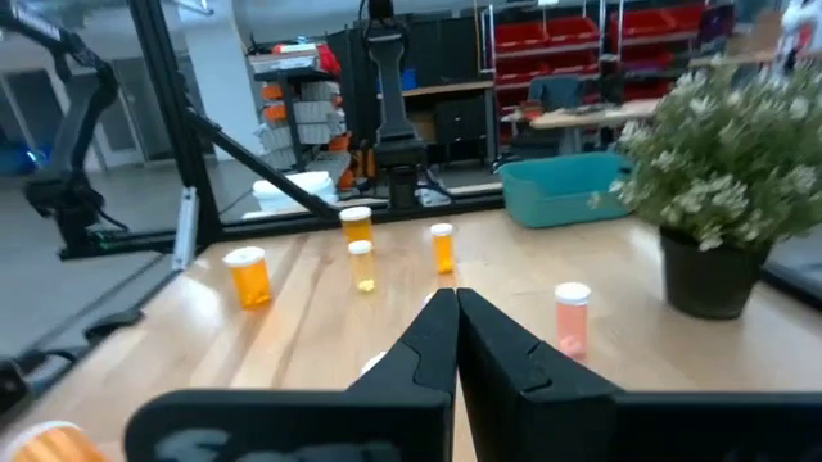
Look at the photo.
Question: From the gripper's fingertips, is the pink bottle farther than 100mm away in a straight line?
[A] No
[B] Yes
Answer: [B]

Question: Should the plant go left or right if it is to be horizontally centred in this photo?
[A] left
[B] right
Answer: [A]

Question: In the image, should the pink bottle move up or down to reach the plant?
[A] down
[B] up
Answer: [B]

